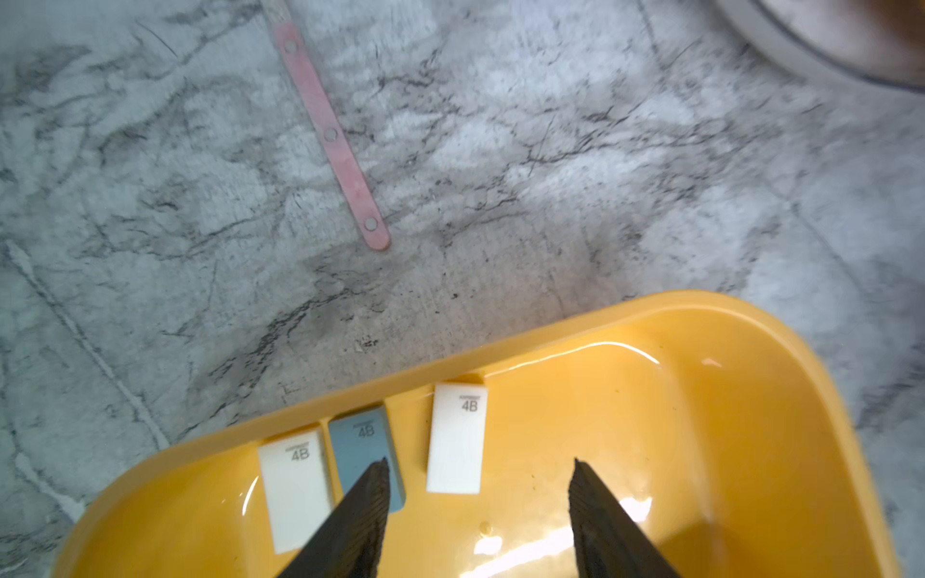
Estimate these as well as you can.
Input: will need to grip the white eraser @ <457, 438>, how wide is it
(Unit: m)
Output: 0.024 m
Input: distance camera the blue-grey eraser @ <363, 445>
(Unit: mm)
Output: 142 mm
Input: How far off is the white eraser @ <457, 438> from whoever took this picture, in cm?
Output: 14.4 cm
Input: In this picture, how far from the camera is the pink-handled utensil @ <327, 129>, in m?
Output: 0.153 m
